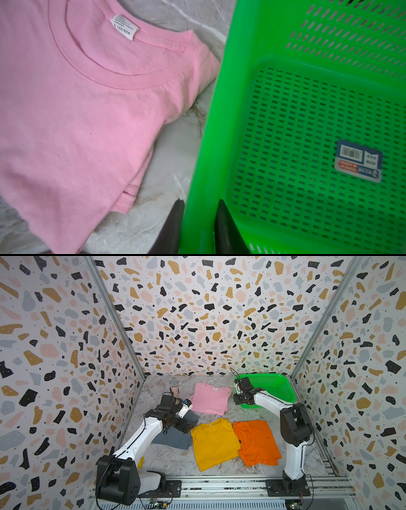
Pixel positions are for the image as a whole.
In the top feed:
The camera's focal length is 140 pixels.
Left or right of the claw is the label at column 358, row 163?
Right
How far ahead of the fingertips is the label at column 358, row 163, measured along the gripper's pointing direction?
7.0 cm
